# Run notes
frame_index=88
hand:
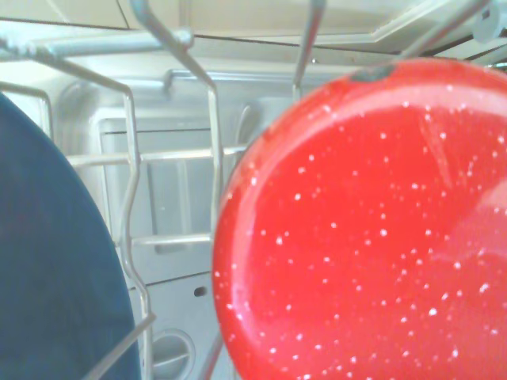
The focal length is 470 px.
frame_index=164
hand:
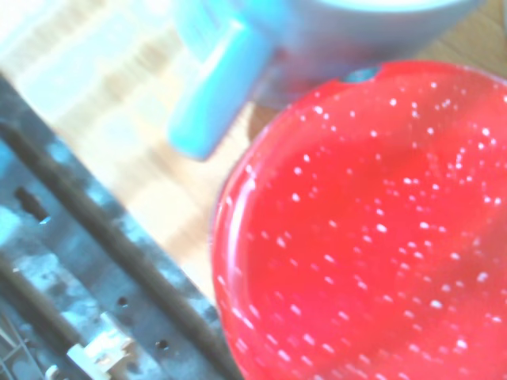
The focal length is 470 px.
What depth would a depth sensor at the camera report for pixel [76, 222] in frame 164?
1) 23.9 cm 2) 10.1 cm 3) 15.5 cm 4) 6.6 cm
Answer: 1) 23.9 cm
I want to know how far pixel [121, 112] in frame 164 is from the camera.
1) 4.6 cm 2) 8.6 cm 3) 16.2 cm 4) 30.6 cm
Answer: 3) 16.2 cm
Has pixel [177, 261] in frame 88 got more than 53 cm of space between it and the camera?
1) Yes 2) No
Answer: 2) No
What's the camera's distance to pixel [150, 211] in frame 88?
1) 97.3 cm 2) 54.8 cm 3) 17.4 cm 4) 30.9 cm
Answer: 4) 30.9 cm
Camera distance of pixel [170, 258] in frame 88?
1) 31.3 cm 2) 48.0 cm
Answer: 1) 31.3 cm
